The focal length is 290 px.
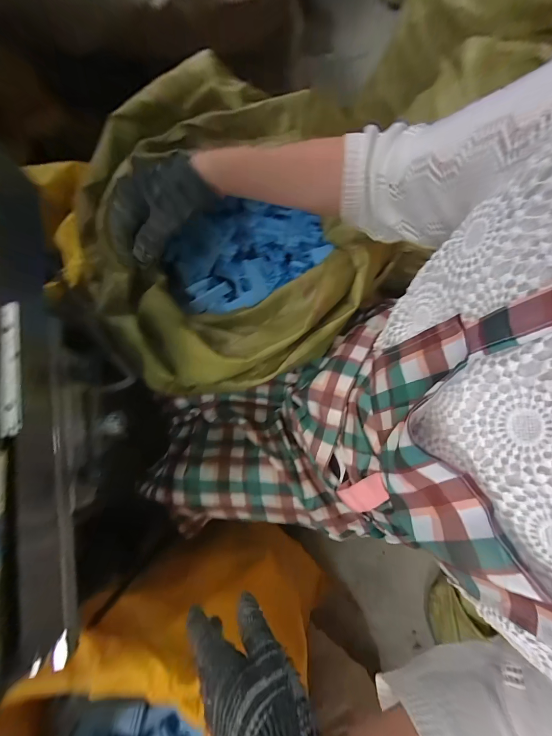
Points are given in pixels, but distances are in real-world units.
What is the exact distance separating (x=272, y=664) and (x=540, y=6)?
125.2 centimetres

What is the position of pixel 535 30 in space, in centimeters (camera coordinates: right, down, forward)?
(60.6, -78.8, 68.3)

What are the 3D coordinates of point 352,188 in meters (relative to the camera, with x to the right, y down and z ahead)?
(0.097, -0.229, 0.373)

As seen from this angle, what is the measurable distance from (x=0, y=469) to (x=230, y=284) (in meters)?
0.50

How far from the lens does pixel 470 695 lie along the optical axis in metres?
0.24

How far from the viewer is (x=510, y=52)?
704 mm

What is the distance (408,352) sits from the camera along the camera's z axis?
260mm

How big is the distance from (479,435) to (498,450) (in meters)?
0.01

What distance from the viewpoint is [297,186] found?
12.80 inches

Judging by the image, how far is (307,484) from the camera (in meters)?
0.43

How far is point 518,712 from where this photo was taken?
0.23 meters

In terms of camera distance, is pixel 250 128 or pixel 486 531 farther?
pixel 250 128

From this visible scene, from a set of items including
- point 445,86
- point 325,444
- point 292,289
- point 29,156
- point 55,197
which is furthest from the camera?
point 29,156

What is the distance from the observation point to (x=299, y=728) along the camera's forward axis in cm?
20.1

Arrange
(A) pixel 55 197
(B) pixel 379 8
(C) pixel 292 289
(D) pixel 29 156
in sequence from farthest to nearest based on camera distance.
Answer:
(B) pixel 379 8
(D) pixel 29 156
(A) pixel 55 197
(C) pixel 292 289

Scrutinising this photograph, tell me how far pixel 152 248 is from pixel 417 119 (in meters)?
0.94

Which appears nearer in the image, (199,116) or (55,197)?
(199,116)

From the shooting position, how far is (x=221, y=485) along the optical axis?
1.476ft

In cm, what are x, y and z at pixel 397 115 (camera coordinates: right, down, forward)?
(51.2, -106.4, 123.0)

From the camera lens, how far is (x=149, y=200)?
291mm

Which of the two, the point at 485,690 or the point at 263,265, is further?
the point at 263,265

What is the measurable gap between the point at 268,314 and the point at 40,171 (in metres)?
0.53

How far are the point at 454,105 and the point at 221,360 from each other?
3.272 ft
